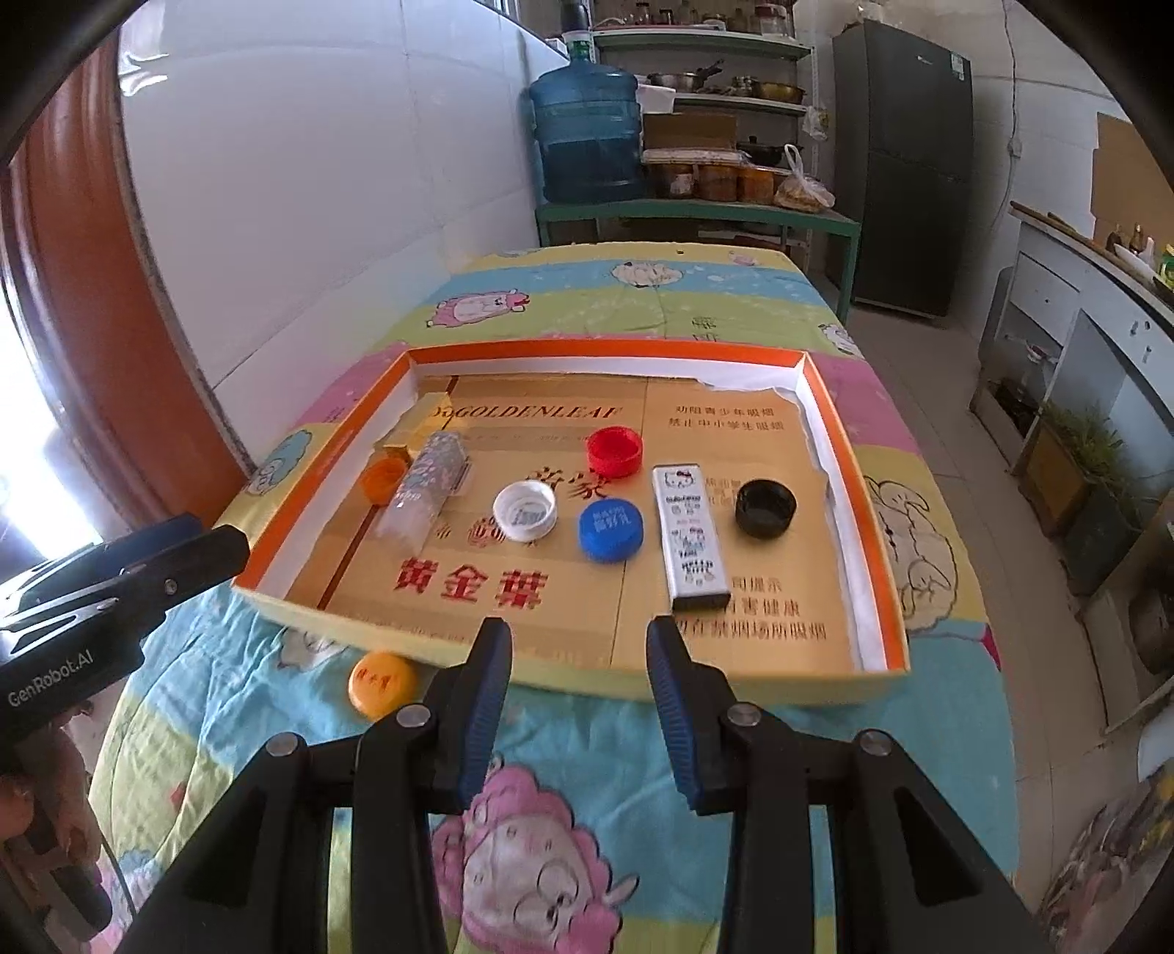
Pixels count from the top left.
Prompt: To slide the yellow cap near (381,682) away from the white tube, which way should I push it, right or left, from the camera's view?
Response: Left

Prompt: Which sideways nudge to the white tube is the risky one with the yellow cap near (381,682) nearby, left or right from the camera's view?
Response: Left

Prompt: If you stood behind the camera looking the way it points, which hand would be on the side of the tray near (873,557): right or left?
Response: Right

